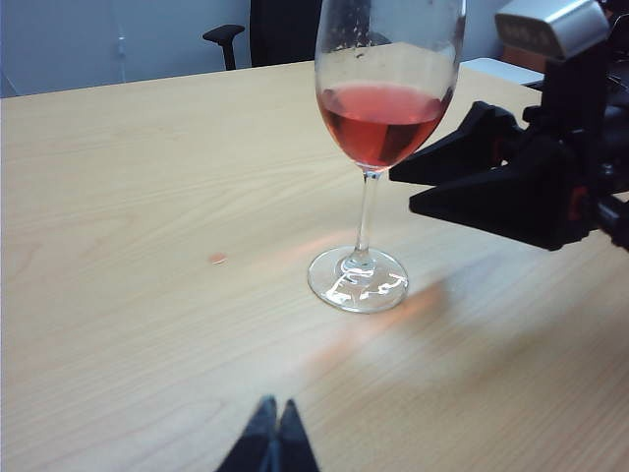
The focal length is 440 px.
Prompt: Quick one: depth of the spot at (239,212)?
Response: 39.6 cm.

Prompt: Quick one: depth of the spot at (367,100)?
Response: 20.3 cm.

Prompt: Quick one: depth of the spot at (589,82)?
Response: 23.6 cm.

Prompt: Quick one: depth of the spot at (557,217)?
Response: 24.5 cm.

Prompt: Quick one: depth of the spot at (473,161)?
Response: 32.0 cm.

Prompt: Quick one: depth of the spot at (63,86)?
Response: 163.3 cm.

